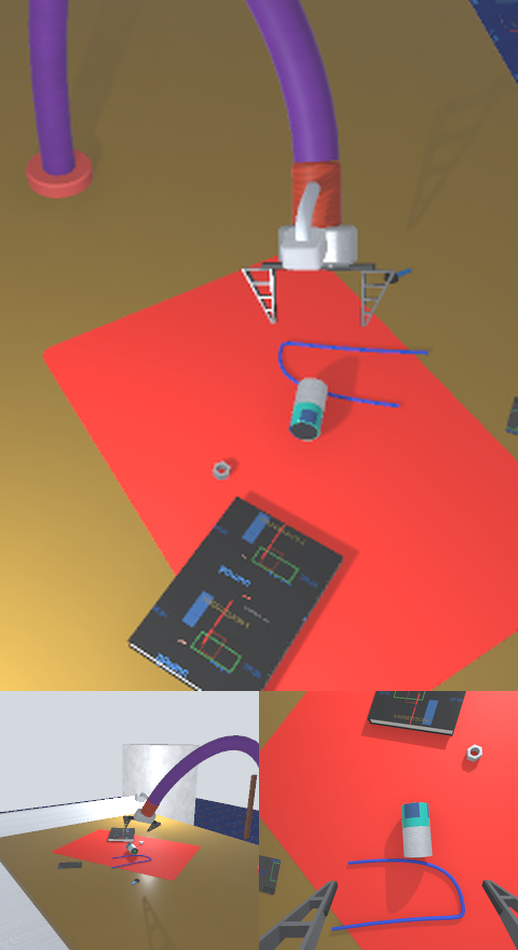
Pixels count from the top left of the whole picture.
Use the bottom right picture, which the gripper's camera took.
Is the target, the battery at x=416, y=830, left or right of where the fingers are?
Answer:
right
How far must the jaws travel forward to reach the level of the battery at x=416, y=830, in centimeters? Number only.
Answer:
8.4
